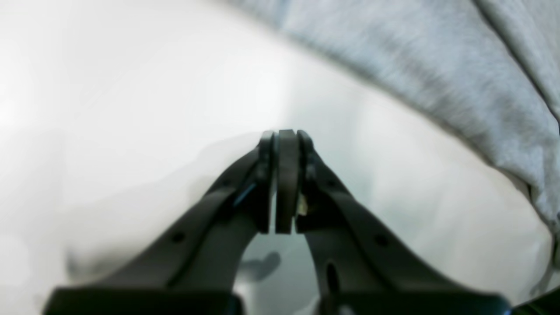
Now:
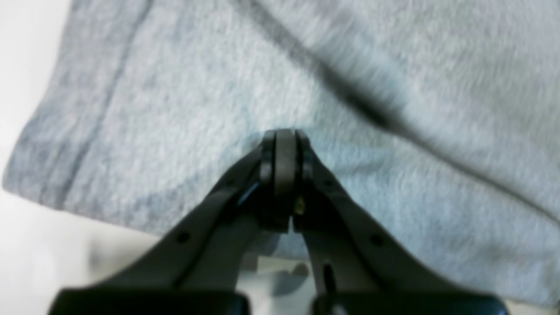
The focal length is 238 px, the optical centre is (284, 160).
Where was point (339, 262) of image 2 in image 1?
on the gripper
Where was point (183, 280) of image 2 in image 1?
on the gripper
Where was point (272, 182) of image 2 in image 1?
moved
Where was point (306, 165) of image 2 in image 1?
on the gripper
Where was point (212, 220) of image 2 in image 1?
on the gripper
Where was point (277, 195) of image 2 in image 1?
moved
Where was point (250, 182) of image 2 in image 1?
on the gripper
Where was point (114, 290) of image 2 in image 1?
on the gripper
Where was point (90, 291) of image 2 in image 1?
on the gripper
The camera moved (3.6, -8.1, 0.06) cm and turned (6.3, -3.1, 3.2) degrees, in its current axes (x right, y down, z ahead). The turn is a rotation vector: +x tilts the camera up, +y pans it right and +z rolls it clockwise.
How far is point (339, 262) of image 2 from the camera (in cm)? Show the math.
Same point in image 1: it moves with the camera, so can't triangulate
Depth by eye ≈ 7.0 cm
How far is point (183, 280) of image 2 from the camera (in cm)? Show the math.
Same point in image 1: it moves with the camera, so can't triangulate
Depth by eye ≈ 5.2 cm
